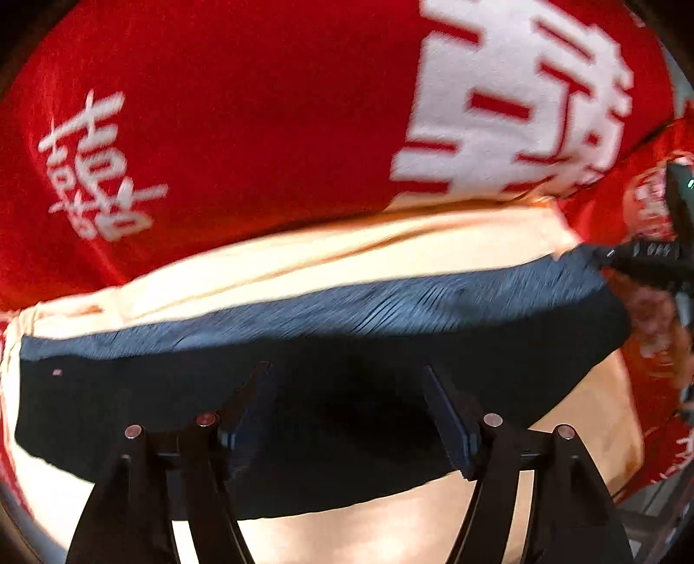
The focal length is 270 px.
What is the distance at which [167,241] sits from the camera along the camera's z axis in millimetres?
226

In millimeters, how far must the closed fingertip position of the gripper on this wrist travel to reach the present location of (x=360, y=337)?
106

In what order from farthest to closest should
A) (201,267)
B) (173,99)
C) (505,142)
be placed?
(201,267) > (505,142) > (173,99)

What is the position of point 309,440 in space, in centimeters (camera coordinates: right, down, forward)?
(-3.4, 12.6, 20.2)

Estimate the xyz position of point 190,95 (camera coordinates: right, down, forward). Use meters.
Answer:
(-0.102, -0.128, 0.113)

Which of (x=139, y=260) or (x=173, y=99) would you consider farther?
(x=139, y=260)

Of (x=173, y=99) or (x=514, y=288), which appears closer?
(x=173, y=99)

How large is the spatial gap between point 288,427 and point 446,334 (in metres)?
0.167

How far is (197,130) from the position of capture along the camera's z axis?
0.140m

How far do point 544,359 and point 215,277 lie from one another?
375mm

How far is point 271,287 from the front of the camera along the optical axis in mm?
258

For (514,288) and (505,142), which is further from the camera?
(514,288)

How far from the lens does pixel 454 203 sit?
11.16 inches

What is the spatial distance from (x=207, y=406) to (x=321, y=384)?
11.3 cm

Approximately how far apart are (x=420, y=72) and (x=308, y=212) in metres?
0.164

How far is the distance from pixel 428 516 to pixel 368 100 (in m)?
0.355

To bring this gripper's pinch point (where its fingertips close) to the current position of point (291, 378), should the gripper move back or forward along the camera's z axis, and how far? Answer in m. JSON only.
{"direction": "forward", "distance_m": 0.090}

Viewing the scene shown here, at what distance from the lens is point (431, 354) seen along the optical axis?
0.764 ft

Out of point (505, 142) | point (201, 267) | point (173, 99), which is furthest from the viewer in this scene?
point (201, 267)

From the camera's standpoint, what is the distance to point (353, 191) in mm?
234

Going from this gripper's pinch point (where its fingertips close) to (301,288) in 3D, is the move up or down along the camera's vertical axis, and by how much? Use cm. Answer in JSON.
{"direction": "up", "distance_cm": 4.0}

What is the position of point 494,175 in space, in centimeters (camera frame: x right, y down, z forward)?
(15.1, -12.3, 22.9)

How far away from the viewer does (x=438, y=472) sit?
0.197 metres

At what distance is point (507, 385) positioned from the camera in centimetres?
22.6

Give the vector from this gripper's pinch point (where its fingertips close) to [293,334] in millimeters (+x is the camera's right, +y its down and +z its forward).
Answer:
(-50, 2, 105)

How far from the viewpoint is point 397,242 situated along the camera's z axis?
28.0 cm

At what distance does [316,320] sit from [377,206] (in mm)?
128
